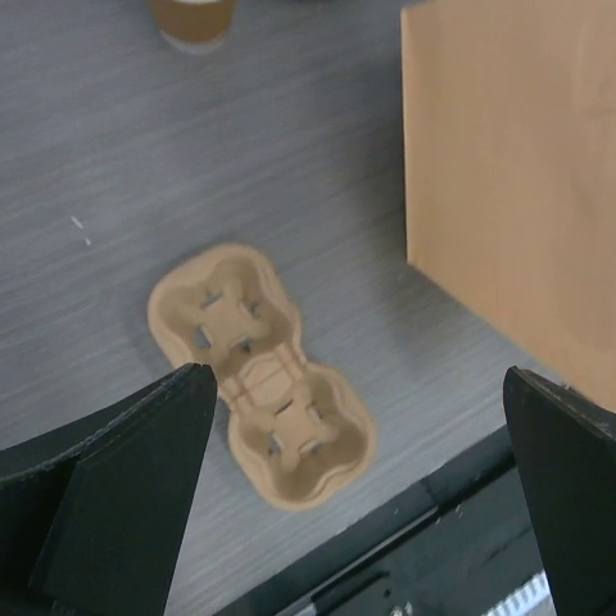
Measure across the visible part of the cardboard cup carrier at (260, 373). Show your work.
True size ≈ 21.2 cm
Edges: (186, 262), (338, 489)
Apparent size = √((338 − 186)² + (489 − 262)²) = 273 px
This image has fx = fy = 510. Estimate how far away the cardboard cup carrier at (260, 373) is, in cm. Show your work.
Depth = focal length × true size ÷ apparent size = 510 × 21.2 ÷ 273 = 39.6 cm
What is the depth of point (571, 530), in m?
0.101
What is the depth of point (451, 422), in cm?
47.9
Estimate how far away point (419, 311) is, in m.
0.478
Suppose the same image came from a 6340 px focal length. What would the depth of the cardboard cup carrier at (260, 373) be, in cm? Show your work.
Depth = focal length × true size ÷ apparent size = 6340 × 21.2 ÷ 273 = 492.3 cm
